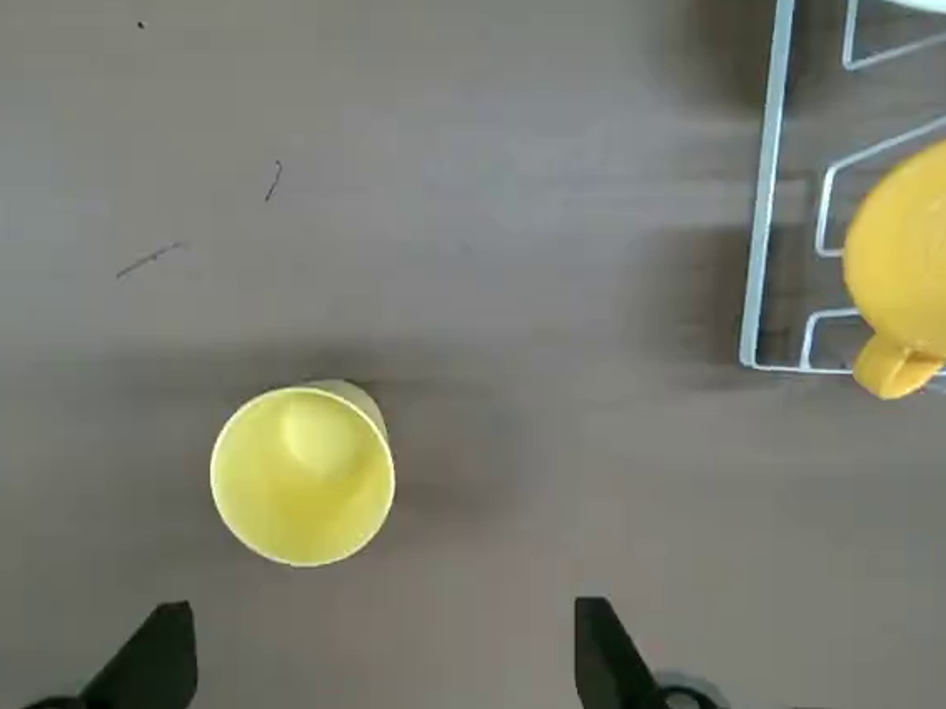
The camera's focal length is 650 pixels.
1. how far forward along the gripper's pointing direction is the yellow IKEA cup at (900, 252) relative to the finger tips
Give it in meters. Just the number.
0.055
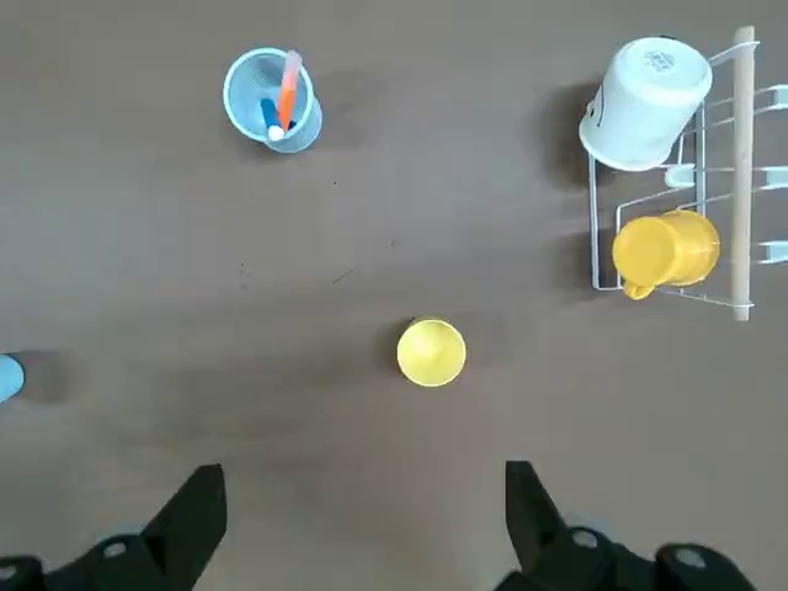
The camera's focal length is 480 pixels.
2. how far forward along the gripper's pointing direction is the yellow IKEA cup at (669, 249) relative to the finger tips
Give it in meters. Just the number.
0.285
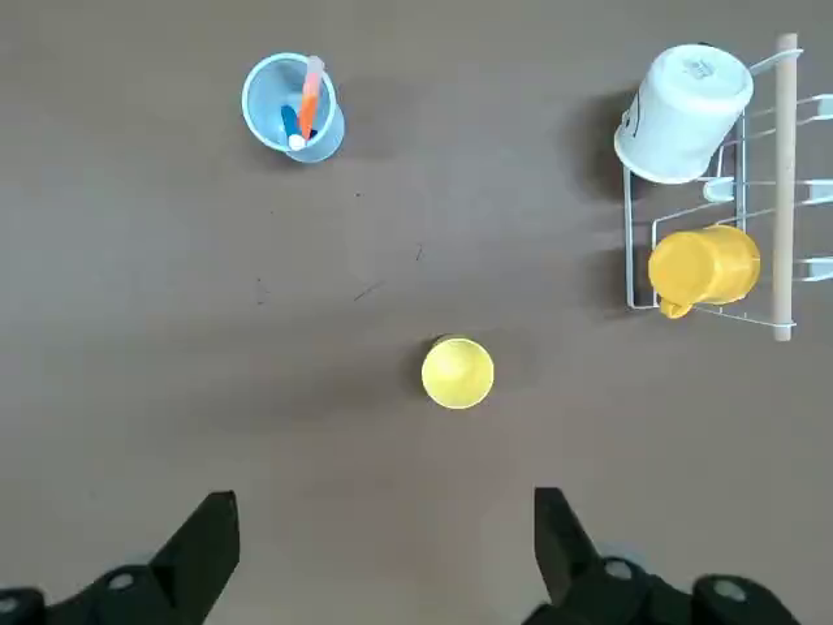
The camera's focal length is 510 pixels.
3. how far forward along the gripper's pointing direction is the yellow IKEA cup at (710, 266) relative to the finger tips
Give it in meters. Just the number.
0.288
